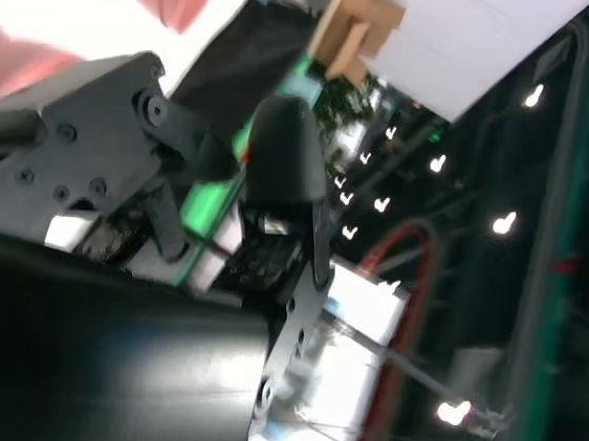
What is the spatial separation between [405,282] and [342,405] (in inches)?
70.17

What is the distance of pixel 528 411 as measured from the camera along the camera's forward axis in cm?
228.2

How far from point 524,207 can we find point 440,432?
5.555ft

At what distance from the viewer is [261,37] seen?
1013mm

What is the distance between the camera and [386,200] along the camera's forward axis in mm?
5301

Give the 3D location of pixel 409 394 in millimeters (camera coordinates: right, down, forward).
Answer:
(851, 1293, 3100)

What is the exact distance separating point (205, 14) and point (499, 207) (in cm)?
326.4

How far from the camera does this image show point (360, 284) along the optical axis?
301.6 centimetres

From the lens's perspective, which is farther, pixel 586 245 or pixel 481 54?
pixel 586 245

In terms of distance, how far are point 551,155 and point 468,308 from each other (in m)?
1.258

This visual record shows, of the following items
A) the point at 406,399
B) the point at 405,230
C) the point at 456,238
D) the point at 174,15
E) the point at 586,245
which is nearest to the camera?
the point at 174,15

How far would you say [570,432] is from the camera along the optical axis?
2.098m

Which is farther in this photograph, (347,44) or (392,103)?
(392,103)

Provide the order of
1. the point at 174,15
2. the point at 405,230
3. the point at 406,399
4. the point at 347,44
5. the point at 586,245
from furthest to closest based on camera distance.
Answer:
the point at 405,230 > the point at 406,399 > the point at 586,245 > the point at 347,44 > the point at 174,15

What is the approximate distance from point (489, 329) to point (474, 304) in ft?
0.880

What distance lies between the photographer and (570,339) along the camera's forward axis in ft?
7.645

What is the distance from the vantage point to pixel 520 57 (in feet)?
6.866

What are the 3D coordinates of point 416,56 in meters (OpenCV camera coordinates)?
(0.672, -0.908, 2.280)

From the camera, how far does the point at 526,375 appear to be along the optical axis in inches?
92.48

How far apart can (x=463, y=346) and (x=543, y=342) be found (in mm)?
693

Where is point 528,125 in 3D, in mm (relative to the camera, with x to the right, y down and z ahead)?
(1957, -798, 3483)

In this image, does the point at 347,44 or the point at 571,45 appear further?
the point at 571,45

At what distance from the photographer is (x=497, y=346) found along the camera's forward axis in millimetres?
2740
